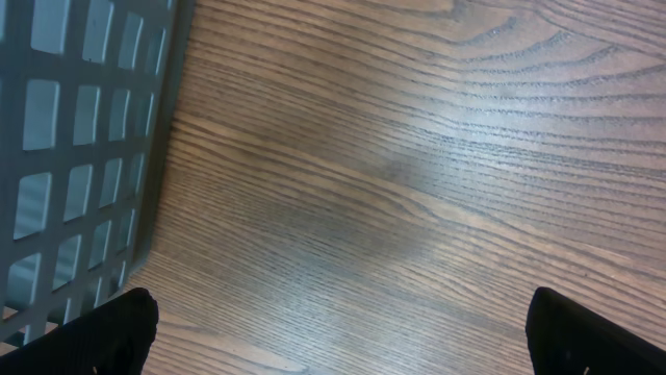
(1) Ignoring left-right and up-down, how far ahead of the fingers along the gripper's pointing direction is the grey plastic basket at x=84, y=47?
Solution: about 0.079 m
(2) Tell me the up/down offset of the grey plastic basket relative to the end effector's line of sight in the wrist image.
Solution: 0.064 m up
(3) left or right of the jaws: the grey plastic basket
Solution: left
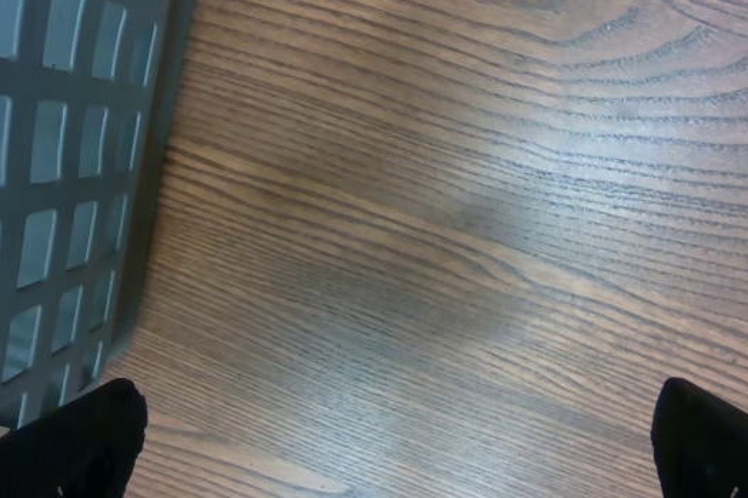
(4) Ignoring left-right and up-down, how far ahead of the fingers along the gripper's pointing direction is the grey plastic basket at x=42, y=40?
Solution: about 0.073 m
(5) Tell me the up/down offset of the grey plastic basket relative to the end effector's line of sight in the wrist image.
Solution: 0.066 m up
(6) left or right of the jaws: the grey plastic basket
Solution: left
